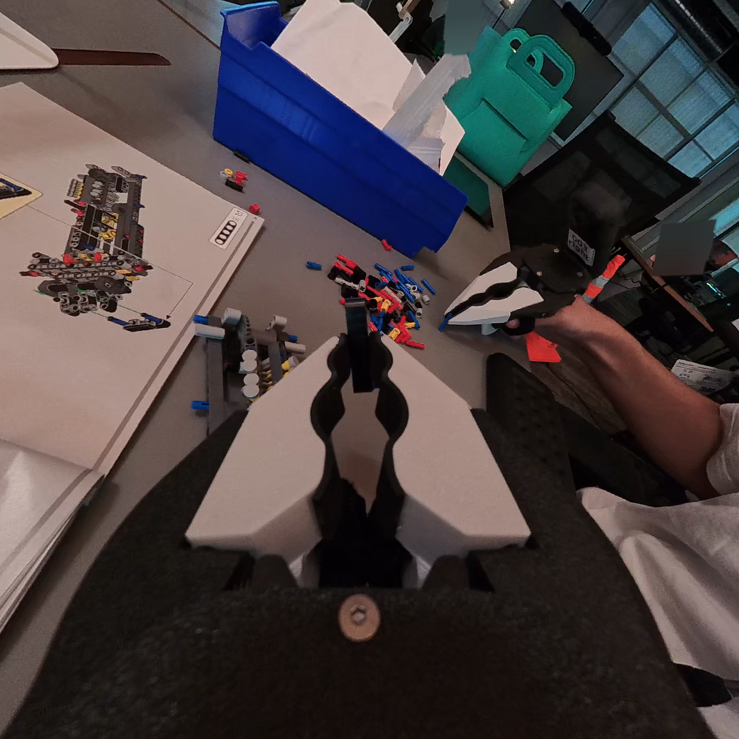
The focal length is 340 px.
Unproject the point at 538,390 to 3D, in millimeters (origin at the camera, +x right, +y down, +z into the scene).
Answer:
(193, 24, 396)

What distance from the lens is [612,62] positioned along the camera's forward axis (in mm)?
4840

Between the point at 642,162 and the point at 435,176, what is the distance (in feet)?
3.477

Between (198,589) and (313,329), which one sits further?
(313,329)

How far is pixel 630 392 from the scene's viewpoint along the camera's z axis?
408 millimetres

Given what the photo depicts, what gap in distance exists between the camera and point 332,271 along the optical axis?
0.338m

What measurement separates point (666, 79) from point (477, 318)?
24.918 ft

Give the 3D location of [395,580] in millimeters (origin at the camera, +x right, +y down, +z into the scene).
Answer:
(14, 119, 190)

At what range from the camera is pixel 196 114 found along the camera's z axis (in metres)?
0.382

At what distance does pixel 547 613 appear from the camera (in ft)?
0.174

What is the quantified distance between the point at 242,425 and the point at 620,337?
0.454 metres

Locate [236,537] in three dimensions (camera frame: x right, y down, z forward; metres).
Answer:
(-0.025, 0.031, 0.063)

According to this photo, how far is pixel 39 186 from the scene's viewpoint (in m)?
0.220

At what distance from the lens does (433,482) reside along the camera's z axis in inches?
2.94

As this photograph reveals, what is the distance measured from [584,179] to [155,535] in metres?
1.445

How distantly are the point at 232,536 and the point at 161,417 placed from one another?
0.147 m

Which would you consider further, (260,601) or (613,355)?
(613,355)

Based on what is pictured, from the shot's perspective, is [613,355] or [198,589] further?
[613,355]

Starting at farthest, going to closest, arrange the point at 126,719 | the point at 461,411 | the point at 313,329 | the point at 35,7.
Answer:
the point at 35,7 → the point at 313,329 → the point at 461,411 → the point at 126,719

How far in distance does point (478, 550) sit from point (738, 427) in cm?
45.9

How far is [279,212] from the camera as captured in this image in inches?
14.18

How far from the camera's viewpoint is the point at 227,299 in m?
0.254

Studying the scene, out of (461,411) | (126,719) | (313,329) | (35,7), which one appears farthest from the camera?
(35,7)
